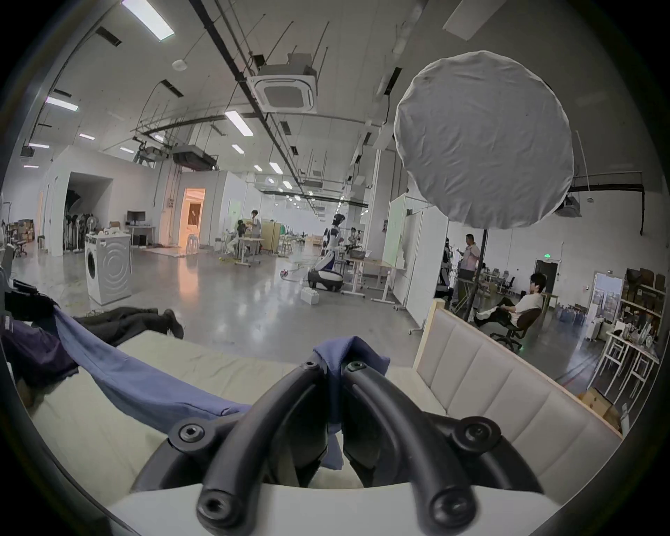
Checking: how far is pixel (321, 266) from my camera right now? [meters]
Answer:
roughly 3.97m
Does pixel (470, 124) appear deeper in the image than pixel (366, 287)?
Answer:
no
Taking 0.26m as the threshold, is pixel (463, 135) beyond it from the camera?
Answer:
yes
